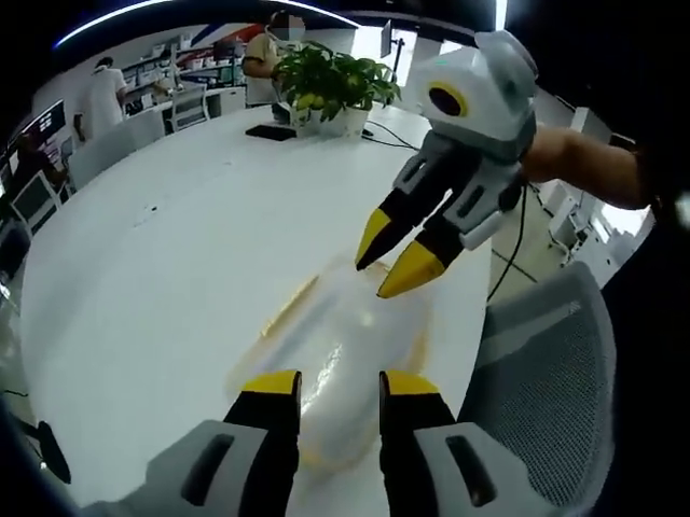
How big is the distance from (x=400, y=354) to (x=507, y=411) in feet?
0.512

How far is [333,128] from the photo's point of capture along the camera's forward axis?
635mm

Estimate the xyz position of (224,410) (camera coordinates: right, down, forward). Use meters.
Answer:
(-0.111, 0.137, 0.162)

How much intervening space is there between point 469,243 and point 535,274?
98.90 inches

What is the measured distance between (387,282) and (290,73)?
2.357ft

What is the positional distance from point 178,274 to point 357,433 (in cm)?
28.7

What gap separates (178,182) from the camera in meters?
0.394

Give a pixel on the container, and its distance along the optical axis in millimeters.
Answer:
(334, 367), 214 millimeters

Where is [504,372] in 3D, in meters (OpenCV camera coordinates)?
(0.209, 0.137, 0.216)

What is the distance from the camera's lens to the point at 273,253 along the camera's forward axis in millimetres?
299

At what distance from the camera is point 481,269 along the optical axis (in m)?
0.347

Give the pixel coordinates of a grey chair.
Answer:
(551,367)

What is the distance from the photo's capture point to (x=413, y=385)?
0.090 metres

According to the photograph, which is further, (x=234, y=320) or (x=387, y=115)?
(x=387, y=115)

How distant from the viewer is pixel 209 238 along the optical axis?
29.9 centimetres

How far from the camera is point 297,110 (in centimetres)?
52.2

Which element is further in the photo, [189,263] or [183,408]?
[189,263]

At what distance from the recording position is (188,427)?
0.457 feet
